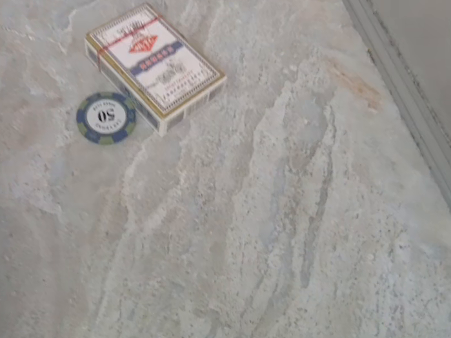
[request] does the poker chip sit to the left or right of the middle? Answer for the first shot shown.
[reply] Left
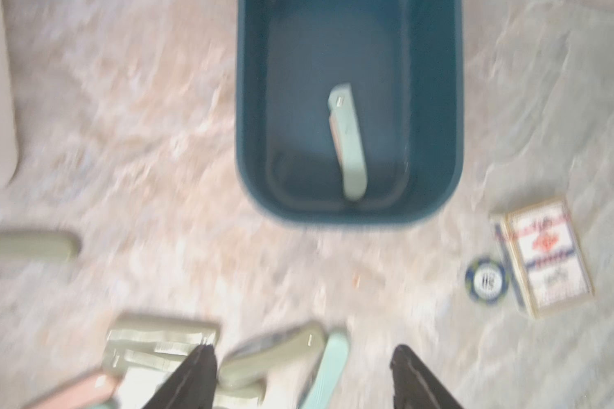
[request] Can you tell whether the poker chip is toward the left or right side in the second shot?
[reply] Right
